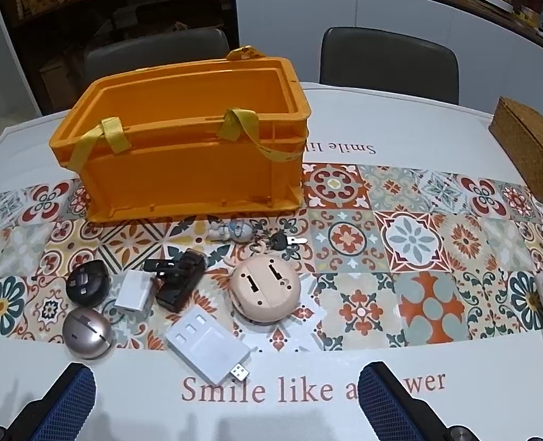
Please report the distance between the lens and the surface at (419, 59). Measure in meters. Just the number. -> 0.682
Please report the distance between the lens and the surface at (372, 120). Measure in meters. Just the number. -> 0.605
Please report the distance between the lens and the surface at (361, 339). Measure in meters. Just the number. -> 0.314
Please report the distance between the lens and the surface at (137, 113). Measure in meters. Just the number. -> 0.466
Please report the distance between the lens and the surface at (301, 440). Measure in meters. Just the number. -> 0.245
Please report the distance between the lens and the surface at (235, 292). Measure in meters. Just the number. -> 0.313
